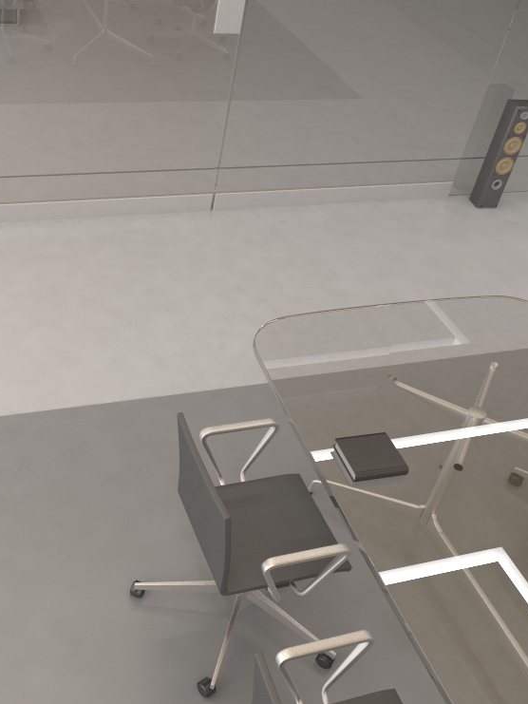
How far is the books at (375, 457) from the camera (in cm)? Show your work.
Edges: (335, 440), (407, 471)
True size: about 24.6 cm
Apparent size = sqrt((407 - 335)^2 + (471 - 440)^2) = 78 px
Focal length: about 840 px
Distance = focal length * true size / apparent size = 840 * 24.6 / 78 = 264.9 cm
